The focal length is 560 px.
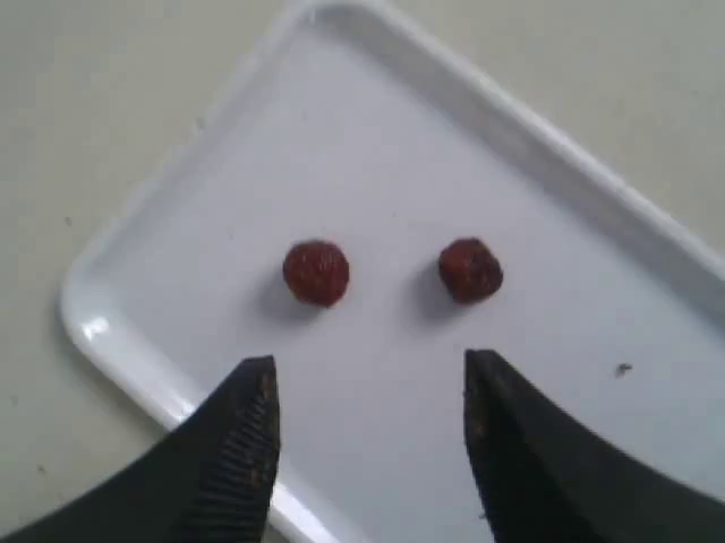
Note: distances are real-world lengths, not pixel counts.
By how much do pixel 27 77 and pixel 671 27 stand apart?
0.867 ft

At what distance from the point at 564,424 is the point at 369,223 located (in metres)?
0.15

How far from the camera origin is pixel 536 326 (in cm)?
22.2

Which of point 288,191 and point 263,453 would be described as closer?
point 263,453

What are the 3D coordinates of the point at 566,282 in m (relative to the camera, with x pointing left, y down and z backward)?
(-0.081, 0.014, -0.220)

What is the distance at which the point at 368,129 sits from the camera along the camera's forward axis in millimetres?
228

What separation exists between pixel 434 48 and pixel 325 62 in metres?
0.04

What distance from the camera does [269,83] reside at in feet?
0.76

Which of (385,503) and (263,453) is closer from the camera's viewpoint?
(263,453)

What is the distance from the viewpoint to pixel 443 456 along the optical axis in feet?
0.75

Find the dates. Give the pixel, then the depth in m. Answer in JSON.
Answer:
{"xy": [317, 273], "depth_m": 0.210}

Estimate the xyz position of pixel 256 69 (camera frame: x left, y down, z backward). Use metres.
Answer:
(0.042, -0.072, -0.229)

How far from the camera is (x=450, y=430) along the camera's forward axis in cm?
22.8

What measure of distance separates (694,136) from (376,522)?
0.20m

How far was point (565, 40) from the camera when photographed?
8.68 inches

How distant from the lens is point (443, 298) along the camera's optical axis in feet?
0.74

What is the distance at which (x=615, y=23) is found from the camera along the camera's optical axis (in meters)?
0.22

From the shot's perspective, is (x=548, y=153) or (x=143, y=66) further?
(x=143, y=66)
